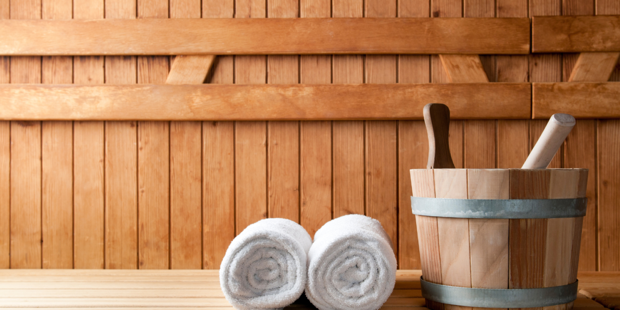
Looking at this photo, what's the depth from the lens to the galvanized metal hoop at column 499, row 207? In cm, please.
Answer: approximately 77.3cm
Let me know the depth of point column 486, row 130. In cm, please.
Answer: approximately 110.4cm
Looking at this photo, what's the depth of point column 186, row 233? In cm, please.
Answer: approximately 111.7cm
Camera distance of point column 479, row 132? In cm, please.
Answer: approximately 110.4cm
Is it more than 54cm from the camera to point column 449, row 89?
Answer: yes
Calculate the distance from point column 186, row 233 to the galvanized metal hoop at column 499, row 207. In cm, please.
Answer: approximately 63.2cm
